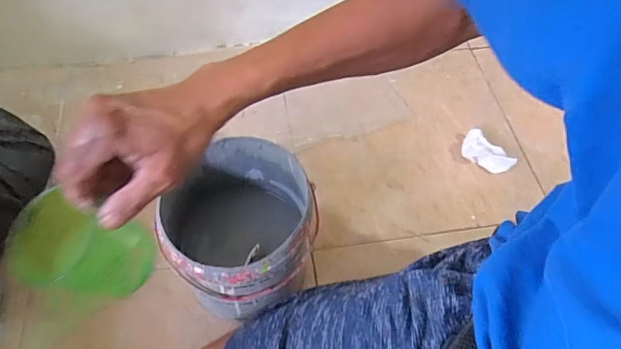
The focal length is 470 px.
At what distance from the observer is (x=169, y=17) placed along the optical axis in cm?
82.5

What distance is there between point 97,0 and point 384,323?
713mm

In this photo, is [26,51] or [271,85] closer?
[271,85]

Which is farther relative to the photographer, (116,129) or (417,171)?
(417,171)

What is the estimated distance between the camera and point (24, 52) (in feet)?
2.707

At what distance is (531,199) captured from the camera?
753 millimetres

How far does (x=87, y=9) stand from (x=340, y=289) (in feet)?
2.160

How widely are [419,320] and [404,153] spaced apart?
16.80 inches

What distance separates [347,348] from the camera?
42.5 centimetres

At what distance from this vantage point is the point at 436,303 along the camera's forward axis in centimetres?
39.8

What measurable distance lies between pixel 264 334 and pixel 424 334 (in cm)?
16.1

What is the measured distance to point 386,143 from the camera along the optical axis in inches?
31.41

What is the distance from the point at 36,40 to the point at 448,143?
74.1 cm

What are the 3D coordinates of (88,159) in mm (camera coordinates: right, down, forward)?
(-142, -10, 298)

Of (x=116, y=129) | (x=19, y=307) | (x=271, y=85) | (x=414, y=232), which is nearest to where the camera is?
(x=116, y=129)

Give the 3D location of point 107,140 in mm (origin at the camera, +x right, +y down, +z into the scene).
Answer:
(-129, -22, 297)

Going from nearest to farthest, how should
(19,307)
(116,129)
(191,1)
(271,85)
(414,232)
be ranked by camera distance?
1. (116,129)
2. (271,85)
3. (19,307)
4. (414,232)
5. (191,1)

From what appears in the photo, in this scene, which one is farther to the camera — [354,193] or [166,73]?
[166,73]

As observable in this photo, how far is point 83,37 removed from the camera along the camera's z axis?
0.834m

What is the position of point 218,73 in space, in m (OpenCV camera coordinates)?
(-0.065, -0.072, 0.330)

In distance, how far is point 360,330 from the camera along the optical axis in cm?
42.7

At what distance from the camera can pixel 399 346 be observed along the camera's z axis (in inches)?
16.11

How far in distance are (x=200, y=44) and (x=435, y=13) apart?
0.624m
